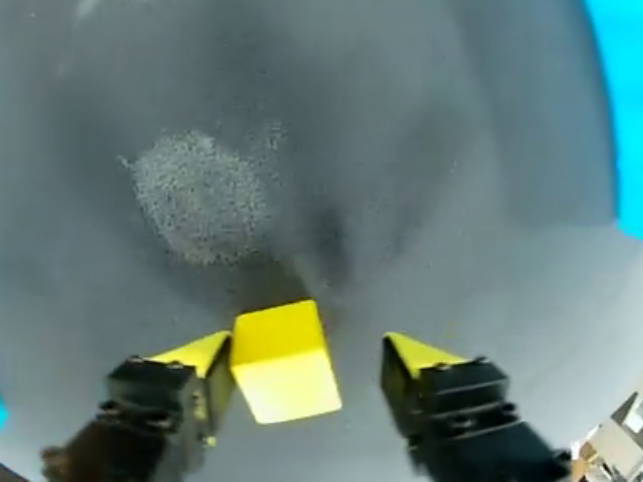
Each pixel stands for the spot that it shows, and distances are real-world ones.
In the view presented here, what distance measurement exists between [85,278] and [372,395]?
0.136 meters

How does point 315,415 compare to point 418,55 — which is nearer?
point 418,55

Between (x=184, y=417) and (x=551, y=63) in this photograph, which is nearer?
(x=184, y=417)

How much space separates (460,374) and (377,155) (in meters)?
0.074

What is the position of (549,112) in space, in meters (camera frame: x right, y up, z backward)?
(0.102, 0.054, -0.115)

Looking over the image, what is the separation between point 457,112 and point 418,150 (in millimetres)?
22

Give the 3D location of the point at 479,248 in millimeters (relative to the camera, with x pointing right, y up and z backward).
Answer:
(66, -4, -129)

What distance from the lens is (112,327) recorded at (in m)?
0.119

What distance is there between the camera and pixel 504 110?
0.369 feet

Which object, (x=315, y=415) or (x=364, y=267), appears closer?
(x=364, y=267)

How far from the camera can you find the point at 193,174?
105 mm

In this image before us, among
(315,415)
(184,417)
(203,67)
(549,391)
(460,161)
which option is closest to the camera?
(184,417)

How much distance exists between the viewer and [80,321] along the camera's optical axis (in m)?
0.116

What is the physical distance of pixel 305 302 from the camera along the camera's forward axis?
12.1 cm

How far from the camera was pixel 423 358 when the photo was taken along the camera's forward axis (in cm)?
9.0

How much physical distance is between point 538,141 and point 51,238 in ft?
0.680

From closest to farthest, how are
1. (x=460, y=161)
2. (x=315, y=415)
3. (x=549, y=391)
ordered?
(x=460, y=161), (x=315, y=415), (x=549, y=391)

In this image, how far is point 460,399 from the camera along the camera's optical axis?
0.235ft

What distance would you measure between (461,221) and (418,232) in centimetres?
1.9

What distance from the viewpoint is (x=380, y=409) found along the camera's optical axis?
0.151 metres

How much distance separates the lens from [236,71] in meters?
0.096

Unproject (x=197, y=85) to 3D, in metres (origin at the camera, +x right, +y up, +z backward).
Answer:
(-0.040, 0.050, -0.095)

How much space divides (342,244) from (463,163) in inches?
2.18
